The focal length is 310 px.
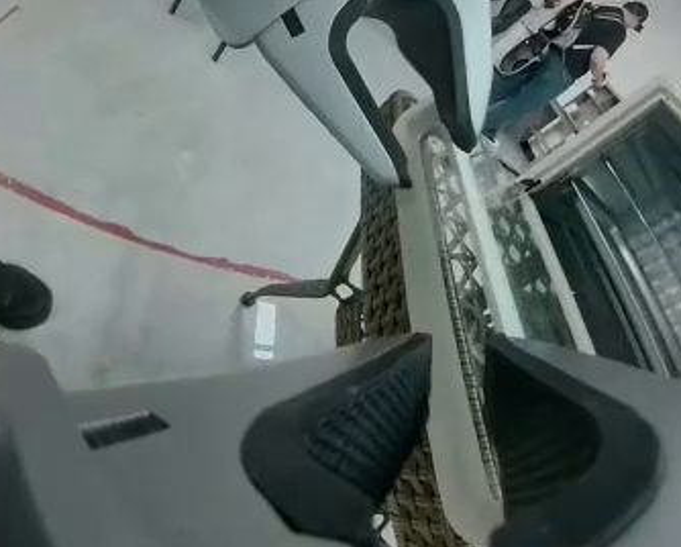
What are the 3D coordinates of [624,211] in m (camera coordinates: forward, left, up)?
(0.368, -0.478, 0.081)

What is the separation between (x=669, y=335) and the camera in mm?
304

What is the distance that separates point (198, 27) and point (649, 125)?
4.975ft

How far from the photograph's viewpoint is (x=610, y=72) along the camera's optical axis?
6.389 ft

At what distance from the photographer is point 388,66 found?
2017 mm

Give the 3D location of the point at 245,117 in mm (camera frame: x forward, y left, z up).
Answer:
(1058, 370, 526)

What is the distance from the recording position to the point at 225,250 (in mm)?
874

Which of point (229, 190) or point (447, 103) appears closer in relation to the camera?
point (447, 103)

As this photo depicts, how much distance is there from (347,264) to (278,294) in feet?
0.867

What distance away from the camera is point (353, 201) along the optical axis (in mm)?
1204

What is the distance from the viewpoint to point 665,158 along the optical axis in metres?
0.245

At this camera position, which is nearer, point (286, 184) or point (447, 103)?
point (447, 103)

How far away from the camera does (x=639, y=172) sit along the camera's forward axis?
286 mm

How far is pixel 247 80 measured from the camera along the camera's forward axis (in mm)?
1111

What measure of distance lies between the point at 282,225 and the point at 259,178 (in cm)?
17.3

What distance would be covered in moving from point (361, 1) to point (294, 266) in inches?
34.88

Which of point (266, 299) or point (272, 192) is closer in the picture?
point (266, 299)
